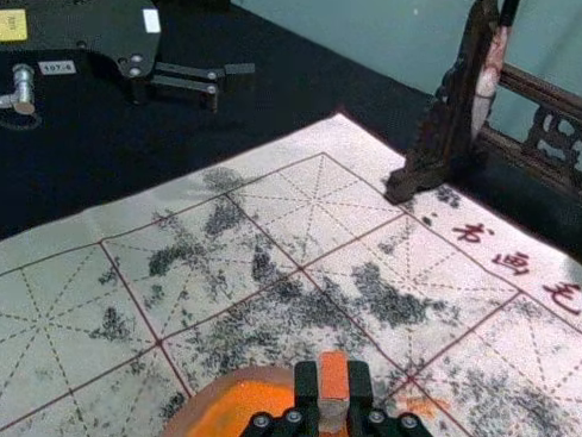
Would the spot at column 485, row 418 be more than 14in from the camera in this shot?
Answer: no
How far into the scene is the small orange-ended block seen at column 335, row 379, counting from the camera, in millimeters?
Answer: In this image, the depth of the small orange-ended block seen at column 335, row 379 is roughly 152mm.
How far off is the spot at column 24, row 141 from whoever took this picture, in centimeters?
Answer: The z-distance from the camera to the spot at column 24, row 141 is 42.2cm.
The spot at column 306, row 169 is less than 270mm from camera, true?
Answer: no
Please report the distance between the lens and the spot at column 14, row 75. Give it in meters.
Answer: Seen from the camera, the spot at column 14, row 75 lies at a depth of 0.258m.
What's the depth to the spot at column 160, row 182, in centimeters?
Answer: The camera sees the spot at column 160, row 182 at a depth of 37.9cm.
